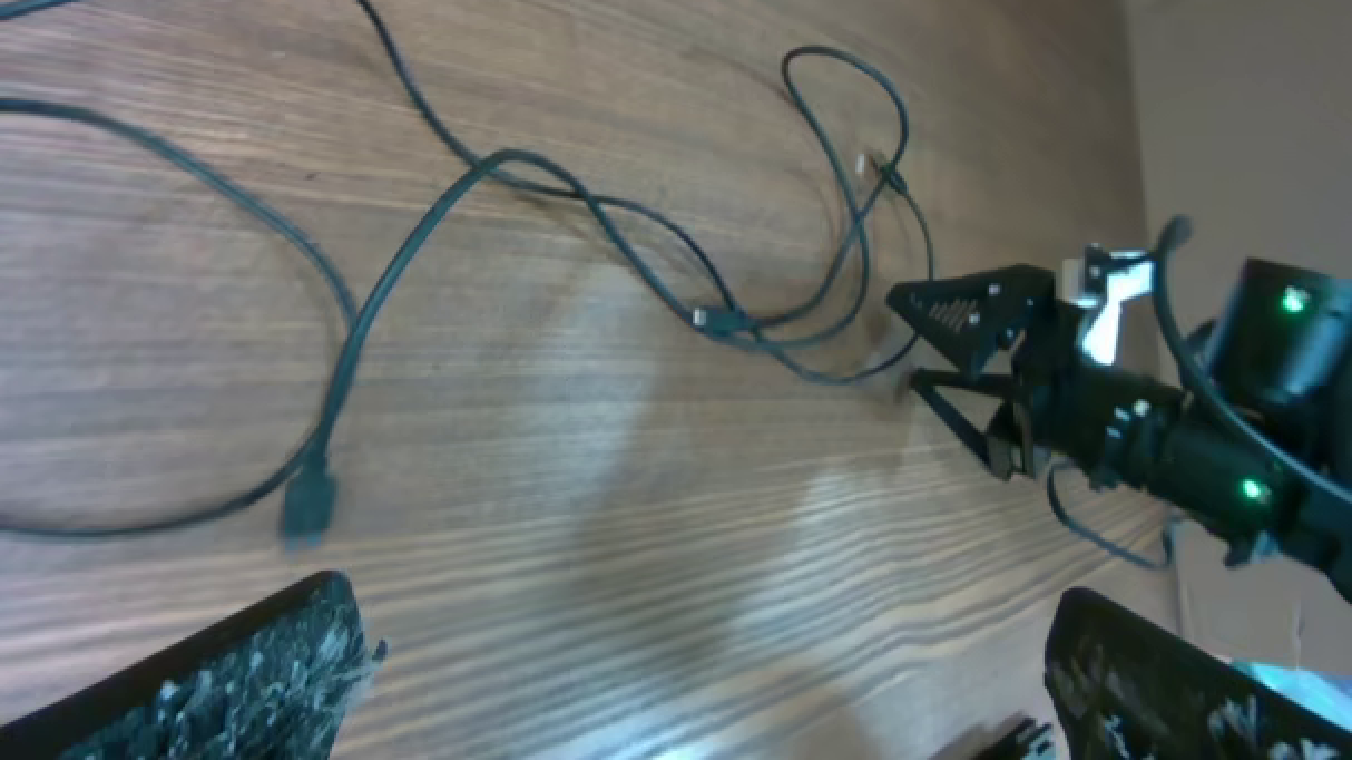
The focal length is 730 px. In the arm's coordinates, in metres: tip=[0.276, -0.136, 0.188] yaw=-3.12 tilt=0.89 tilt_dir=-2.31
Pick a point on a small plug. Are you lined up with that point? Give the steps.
Small plug: at (308, 500)
Spot straight below the gripper: (326, 519)
Gap right in the picture ~ -0.006 m
Gap up in the picture ~ 0.007 m
Picture right, in the arm's axes = (cos(yaw), sin(yaw)) = (cos(-3.12), sin(-3.12)) = (-1.000, -0.022)
Picture up, in the arm's axes = (-sin(yaw), cos(yaw)) = (0.022, -1.000)
Move = gap right * picture right + gap up * picture up = -0.006 * (-1.000, -0.022) + 0.007 * (0.022, -1.000) = (0.006, -0.007) m
New position = tip + move = (0.276, -0.136) + (0.006, -0.007) = (0.282, -0.143) m
Distance to move = sqrt(0.006**2 + (-0.007)**2) = 0.009 m
Lined up (within 0.02 m)? 0.009 < 0.02, so yes
